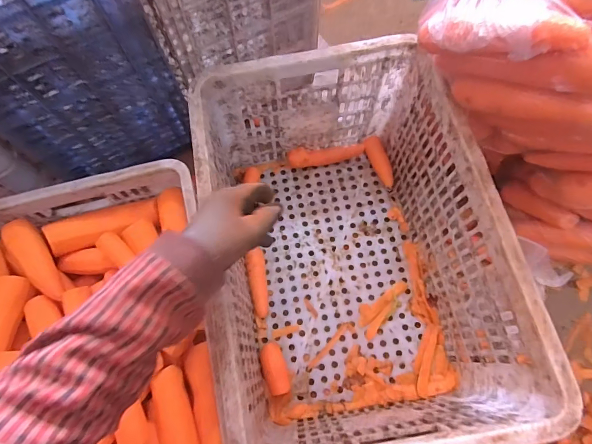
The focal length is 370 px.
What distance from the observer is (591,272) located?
0.703 meters

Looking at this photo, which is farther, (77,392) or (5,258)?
(5,258)

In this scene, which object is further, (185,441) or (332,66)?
(332,66)

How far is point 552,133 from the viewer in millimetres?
449

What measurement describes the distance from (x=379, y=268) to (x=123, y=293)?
1.655 feet

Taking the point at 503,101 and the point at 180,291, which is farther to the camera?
the point at 503,101

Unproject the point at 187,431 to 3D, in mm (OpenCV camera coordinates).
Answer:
(-128, 245, 428)

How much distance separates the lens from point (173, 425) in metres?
0.427

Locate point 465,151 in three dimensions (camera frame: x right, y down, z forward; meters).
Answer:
(0.216, -0.090, 0.494)

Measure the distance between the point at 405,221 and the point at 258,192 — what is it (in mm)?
406

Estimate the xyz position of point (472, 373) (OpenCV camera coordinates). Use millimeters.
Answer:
(261, 226, 574)

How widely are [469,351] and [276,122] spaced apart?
47.5cm

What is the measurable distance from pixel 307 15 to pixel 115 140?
406 millimetres

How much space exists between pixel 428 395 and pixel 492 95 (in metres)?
0.458

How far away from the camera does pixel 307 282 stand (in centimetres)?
69.0

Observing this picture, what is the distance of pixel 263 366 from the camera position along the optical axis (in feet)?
2.018

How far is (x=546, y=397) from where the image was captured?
418 mm

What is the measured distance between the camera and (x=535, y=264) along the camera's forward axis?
655 mm

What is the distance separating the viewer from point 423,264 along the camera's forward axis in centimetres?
68.6

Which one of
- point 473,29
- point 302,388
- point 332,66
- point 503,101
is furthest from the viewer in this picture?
point 302,388

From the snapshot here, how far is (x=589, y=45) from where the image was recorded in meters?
0.339

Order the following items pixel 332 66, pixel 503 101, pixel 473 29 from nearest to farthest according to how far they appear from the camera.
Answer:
pixel 473 29 → pixel 503 101 → pixel 332 66

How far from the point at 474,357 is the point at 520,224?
0.244 metres
